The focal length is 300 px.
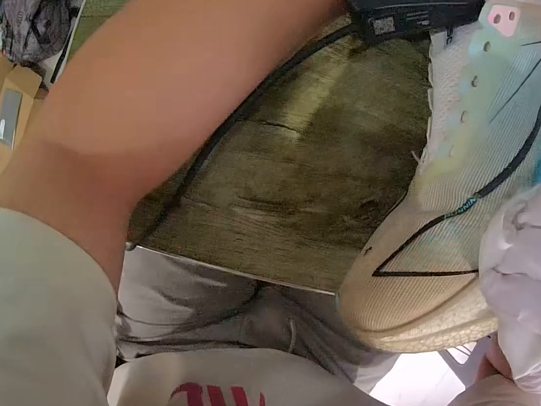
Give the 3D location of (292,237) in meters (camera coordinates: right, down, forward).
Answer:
(0.016, 0.025, 0.220)

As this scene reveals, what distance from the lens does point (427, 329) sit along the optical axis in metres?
0.114

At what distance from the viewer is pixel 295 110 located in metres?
0.193

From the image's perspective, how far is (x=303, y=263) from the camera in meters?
0.225

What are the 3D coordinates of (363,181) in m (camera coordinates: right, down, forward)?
(0.065, -0.016, 0.205)

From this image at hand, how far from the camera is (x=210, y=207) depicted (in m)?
0.215

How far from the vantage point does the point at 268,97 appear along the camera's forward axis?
19.1 centimetres

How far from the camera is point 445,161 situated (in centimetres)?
11.9

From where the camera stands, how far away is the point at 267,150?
20.2 centimetres

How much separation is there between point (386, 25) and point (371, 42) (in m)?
0.018

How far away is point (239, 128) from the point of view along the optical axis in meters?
0.198

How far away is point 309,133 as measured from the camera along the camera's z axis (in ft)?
0.648

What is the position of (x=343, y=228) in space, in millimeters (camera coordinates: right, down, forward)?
(53, 19, 216)
